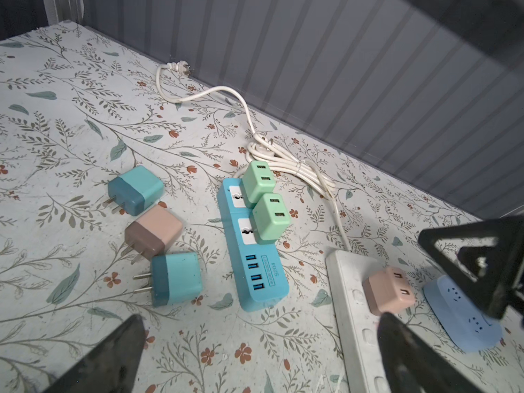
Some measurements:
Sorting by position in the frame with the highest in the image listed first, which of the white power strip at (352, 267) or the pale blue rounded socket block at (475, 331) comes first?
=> The white power strip.
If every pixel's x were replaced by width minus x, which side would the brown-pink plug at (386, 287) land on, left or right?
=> Left.
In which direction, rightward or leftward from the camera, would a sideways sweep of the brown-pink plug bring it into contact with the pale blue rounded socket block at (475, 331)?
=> Rightward.
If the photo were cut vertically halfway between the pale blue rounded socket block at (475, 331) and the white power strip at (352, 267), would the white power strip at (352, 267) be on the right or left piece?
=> Left.
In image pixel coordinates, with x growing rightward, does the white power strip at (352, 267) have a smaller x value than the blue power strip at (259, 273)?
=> No.
